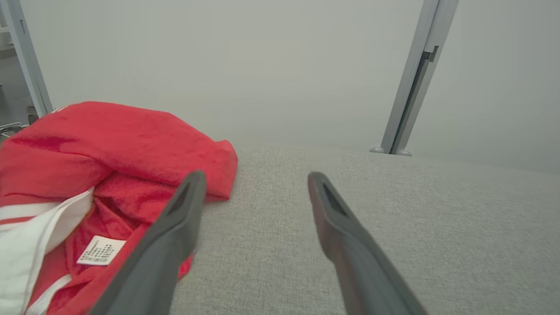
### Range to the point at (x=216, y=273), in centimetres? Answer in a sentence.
From the lens, the point at (x=216, y=273) is about 22.5 cm away.

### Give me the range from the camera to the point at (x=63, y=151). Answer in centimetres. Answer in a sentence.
The distance between the lens and the point at (x=63, y=151) is 20.8 cm.

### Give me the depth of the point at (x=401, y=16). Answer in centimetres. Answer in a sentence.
In this image, the depth of the point at (x=401, y=16) is roughly 59.0 cm.

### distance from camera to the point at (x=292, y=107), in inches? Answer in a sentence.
The depth of the point at (x=292, y=107) is 28.1 in.

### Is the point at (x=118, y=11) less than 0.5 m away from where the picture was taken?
nope

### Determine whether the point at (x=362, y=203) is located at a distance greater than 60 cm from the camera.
nope

